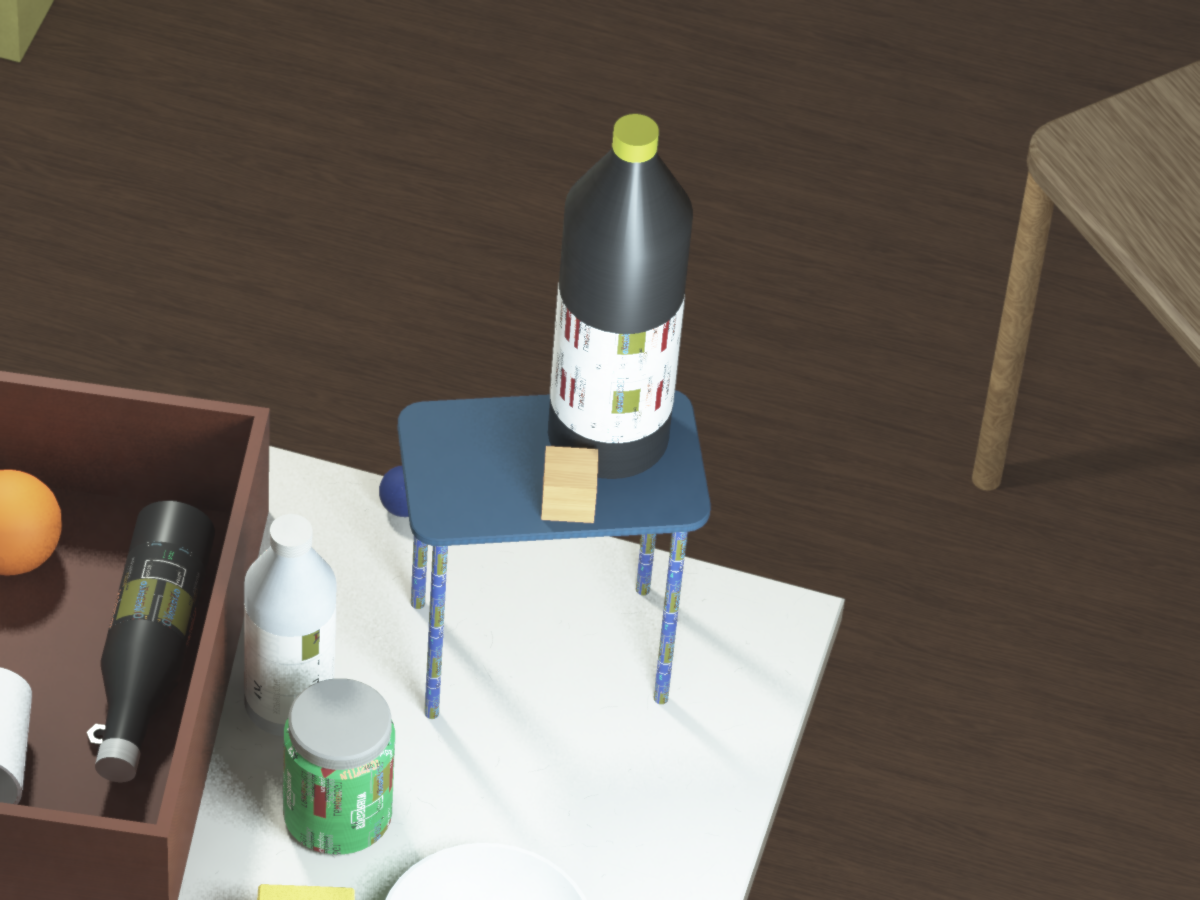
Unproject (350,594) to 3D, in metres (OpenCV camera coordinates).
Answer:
(-0.189, 0.109, 3.534)

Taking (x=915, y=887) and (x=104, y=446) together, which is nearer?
(x=104, y=446)

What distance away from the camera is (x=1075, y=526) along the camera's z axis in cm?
447.3

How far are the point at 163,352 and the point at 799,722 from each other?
1249 millimetres

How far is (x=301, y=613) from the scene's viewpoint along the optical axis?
3.338 metres

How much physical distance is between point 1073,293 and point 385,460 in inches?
28.59

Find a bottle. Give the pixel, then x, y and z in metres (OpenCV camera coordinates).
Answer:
[150,627], at (-0.330, 0.130, 3.423)

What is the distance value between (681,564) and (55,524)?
0.485 meters

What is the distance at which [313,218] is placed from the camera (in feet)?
15.343

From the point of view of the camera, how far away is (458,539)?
329.3 centimetres

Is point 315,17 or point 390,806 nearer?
point 390,806

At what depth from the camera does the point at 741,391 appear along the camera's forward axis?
4.560 meters

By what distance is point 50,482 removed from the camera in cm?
357.7

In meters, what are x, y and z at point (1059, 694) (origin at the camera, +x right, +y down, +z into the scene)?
(0.427, 0.227, 4.339)

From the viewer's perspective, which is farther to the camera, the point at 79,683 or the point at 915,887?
the point at 915,887

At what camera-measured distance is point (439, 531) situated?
3296mm

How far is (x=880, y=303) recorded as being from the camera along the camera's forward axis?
4.647 meters

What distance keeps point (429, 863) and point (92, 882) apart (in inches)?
9.51
